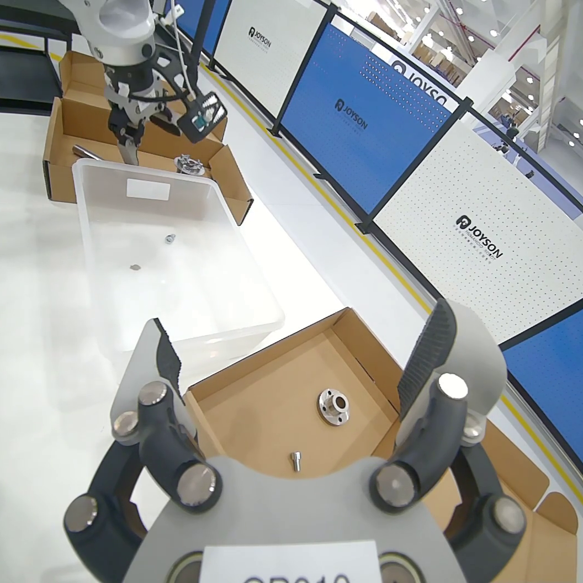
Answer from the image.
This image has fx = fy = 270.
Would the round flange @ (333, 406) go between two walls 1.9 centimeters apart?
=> No
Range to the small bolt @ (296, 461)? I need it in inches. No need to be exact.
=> About 12 inches
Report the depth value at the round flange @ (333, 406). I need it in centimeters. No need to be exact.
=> About 37 centimeters
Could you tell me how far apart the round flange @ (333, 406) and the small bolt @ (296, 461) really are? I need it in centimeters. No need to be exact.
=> About 9 centimeters
